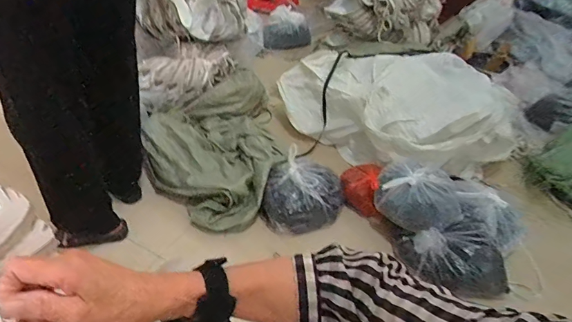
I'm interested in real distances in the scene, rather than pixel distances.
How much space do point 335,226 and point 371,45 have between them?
0.835 meters

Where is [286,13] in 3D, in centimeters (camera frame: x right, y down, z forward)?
(0.2, -80.5, 210.8)

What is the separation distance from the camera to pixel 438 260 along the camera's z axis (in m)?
1.001

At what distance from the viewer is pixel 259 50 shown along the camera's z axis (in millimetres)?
2020

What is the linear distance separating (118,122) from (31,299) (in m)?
0.780

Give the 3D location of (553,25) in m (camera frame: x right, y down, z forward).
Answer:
(1.034, -0.523, 1.497)

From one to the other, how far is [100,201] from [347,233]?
71.2 centimetres

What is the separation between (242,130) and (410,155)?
62.5cm

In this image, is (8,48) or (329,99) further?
(329,99)

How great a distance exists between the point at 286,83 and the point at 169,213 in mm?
670

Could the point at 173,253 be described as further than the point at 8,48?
Yes

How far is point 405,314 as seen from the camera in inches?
12.63

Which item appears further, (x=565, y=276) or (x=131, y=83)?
(x=565, y=276)

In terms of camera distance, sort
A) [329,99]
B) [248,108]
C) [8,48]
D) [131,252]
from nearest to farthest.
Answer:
[8,48] → [131,252] → [329,99] → [248,108]

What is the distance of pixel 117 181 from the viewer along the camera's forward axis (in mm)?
1129

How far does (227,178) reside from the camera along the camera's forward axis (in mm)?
1235

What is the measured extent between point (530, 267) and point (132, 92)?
3.844ft

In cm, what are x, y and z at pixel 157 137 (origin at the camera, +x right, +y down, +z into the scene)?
(-42.5, -7.6, 127.5)

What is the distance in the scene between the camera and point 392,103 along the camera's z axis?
49.39 inches

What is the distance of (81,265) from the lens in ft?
0.990

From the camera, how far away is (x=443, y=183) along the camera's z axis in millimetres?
1088

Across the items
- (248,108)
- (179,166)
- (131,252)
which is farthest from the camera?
(248,108)

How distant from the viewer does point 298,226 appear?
115.2cm
